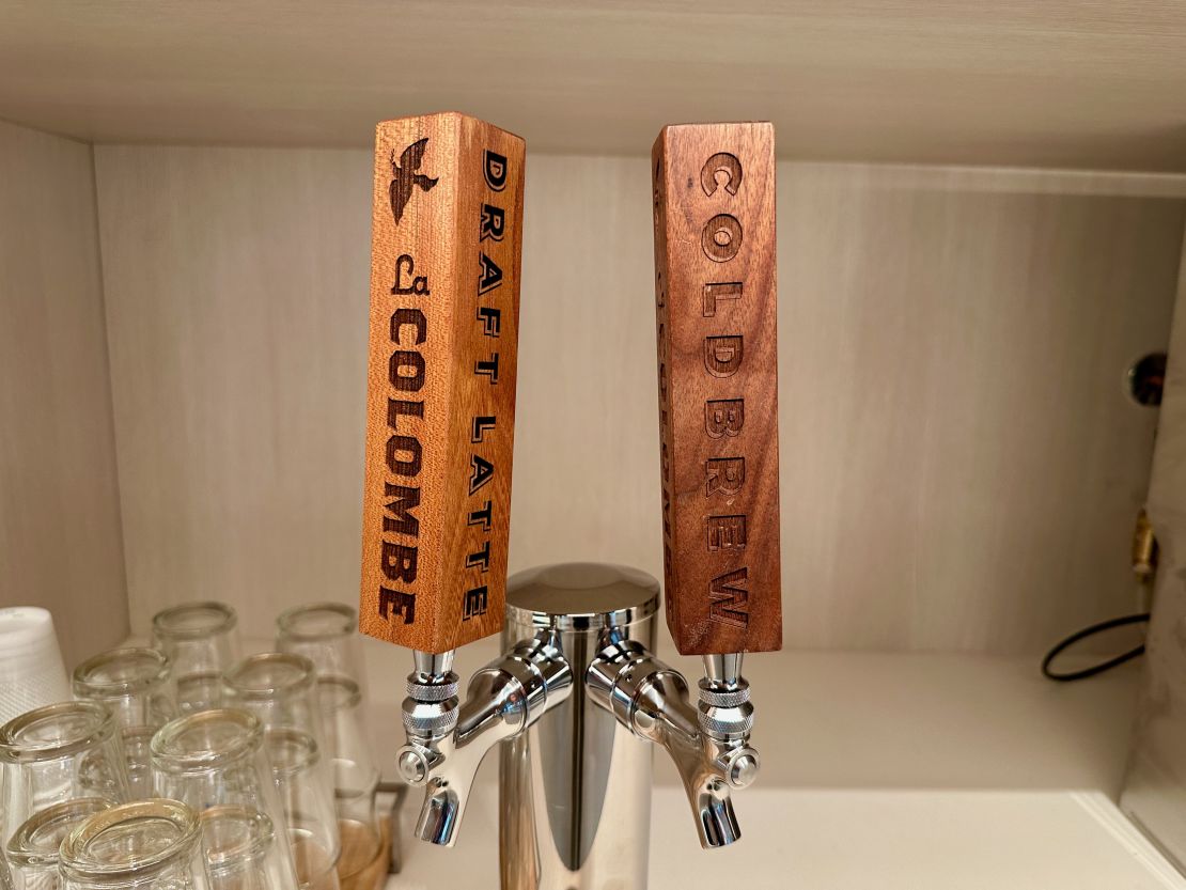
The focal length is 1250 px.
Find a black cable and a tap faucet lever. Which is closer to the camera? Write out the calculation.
Black cable: at (1086, 636), depth ≈ 102.8 cm
Tap faucet lever: at (472, 722), depth ≈ 57.2 cm
Compare the depths: 57.2 < 102.8
Answer: tap faucet lever
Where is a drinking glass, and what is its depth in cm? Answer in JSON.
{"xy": [131, 701], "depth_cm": 68.4}
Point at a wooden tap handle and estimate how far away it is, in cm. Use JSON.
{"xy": [439, 378], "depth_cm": 51.9}
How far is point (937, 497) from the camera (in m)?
1.011
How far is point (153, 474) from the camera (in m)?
0.990
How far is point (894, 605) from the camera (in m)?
1.033
